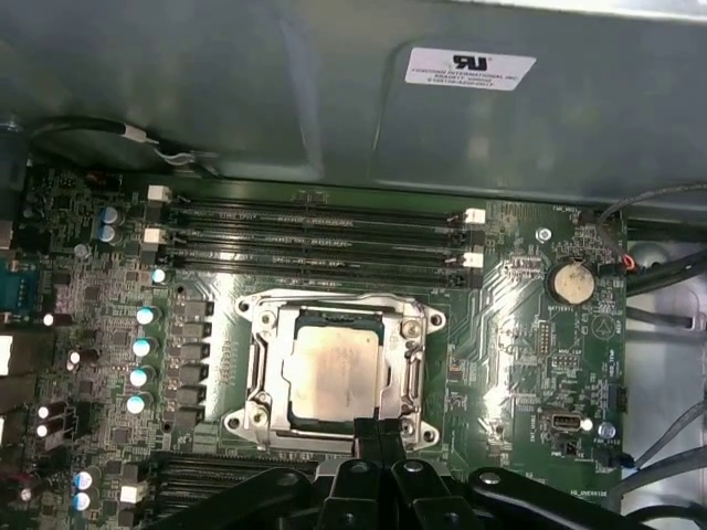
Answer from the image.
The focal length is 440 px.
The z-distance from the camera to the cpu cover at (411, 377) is 21 cm.
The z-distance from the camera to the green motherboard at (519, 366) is 21 cm.
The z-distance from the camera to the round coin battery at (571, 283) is 21 cm.
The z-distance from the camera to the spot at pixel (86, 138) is 18 cm.
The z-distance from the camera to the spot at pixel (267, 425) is 21 cm.
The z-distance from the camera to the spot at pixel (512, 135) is 15 cm.
